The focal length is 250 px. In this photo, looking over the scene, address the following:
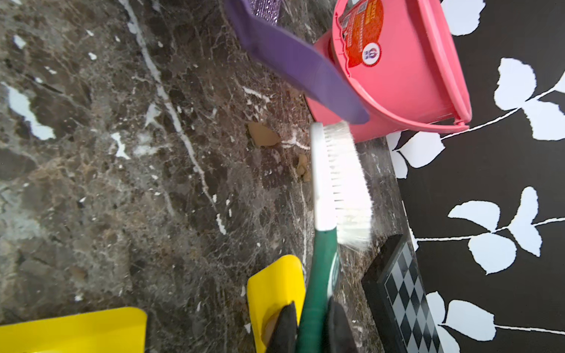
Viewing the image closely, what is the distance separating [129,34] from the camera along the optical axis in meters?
0.207

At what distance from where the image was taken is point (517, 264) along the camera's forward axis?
0.445 meters

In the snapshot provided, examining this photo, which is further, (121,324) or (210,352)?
(210,352)

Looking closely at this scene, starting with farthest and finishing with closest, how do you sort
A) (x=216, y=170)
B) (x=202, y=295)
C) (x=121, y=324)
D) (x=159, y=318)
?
1. (x=216, y=170)
2. (x=202, y=295)
3. (x=159, y=318)
4. (x=121, y=324)

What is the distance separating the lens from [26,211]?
5.89 inches

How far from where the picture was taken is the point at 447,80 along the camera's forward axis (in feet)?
0.748

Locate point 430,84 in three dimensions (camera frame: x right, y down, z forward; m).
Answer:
(0.156, -0.090, 0.247)

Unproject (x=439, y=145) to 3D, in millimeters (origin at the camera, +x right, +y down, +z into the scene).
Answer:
(352, -64, 526)

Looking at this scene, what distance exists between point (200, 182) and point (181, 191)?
1.8 centimetres

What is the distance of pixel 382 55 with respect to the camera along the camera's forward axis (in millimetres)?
260

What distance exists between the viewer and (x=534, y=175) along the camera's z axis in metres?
0.422

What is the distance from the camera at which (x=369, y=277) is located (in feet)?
1.172

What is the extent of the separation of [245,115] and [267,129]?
0.029 metres

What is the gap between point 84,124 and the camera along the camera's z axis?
6.90 inches

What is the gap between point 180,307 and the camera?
0.190 metres

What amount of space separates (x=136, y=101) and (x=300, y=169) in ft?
0.589

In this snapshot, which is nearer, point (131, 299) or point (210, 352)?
point (131, 299)

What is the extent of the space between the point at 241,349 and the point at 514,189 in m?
0.547

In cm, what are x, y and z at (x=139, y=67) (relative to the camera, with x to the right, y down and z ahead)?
(-11.0, -8.0, 20.7)

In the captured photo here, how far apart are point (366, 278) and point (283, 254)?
0.542 ft

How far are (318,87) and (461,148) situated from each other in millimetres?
535

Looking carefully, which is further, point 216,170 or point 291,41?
point 216,170

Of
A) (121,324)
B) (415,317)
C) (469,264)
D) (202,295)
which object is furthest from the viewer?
(469,264)
